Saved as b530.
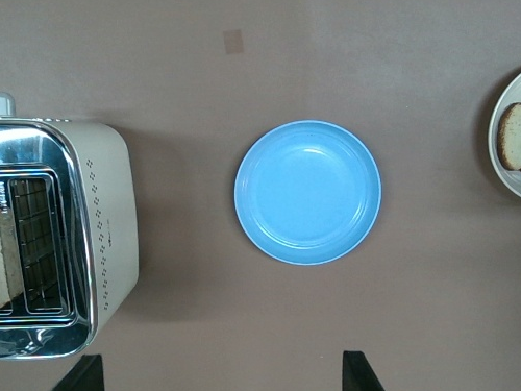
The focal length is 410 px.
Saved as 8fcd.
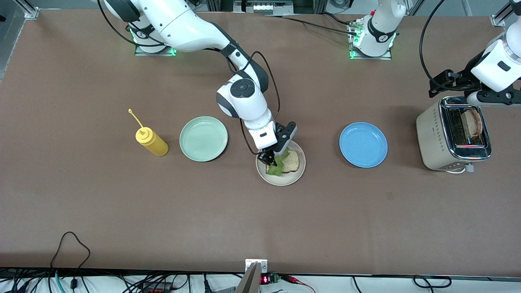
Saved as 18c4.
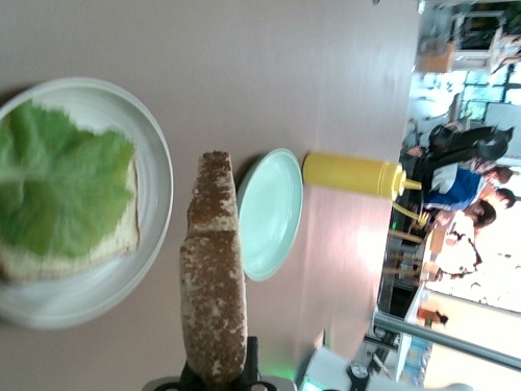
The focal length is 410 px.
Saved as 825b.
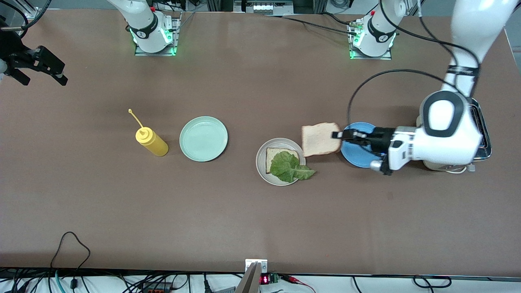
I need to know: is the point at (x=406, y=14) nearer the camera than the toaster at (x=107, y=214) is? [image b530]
no

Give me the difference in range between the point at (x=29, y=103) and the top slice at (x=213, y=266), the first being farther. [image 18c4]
around 15.4 centimetres

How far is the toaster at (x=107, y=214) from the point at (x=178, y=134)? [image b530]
around 16.3 centimetres

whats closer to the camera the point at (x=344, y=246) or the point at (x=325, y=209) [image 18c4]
the point at (x=325, y=209)

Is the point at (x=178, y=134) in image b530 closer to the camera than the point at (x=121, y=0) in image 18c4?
no

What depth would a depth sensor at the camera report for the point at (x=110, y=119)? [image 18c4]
around 35.7 centimetres

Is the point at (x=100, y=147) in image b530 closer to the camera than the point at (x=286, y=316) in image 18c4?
yes

